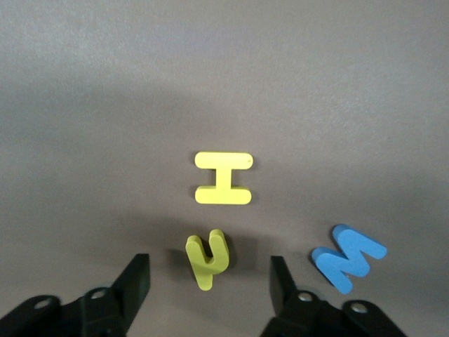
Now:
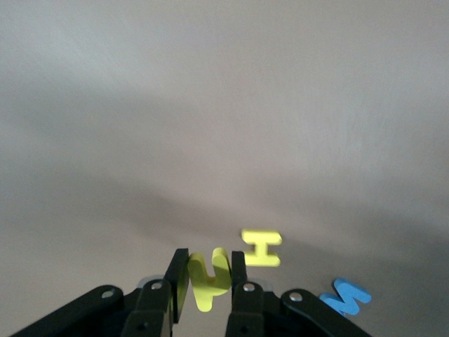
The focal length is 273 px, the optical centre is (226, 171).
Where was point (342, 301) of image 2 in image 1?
[345, 257]
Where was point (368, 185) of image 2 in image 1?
[383, 75]
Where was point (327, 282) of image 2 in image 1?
[323, 230]
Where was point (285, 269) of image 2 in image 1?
[258, 208]
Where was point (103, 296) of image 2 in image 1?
on the gripper
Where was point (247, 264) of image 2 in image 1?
[200, 200]
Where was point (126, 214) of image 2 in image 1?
[14, 127]
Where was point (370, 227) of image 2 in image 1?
[386, 142]
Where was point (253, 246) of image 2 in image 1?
[210, 174]
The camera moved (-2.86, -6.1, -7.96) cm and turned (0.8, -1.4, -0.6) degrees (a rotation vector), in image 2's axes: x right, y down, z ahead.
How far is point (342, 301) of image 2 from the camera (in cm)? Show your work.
Match in image 1: (345, 257)
Lens distortion: small
Corrected for the turn = (345, 257) rotated by (-0.8, 1.4, 0.6) degrees = (353, 263)
Parallax in y = 263 - 301 = -38 px
Pixels from centre = 263 - 171 = 92 px
Depth = (focal length · move down - pixels from centre · move ahead) / parallax = (273 · (-6.1) - 92 · (-7.96)) / (-38) = (-1665.3 - (-732.32)) / (-38) = -932.98 / (-38) = 24.6 cm
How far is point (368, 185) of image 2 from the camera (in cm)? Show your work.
Match in image 1: (383, 75)
Lens distortion: small
Corrected for the turn = (383, 75) rotated by (-0.8, 1.4, 0.6) degrees = (392, 80)
Parallax in y = 80 - 185 = -105 px
Pixels from centre = 80 - 171 = -91 px
Depth = (focal length · move down - pixels from centre · move ahead) / parallax = (273 · (-6.1) - (-91) · (-7.96)) / (-105) = (-1665.3 - 724.36) / (-105) = -2389.66 / (-105) = 22.8 cm
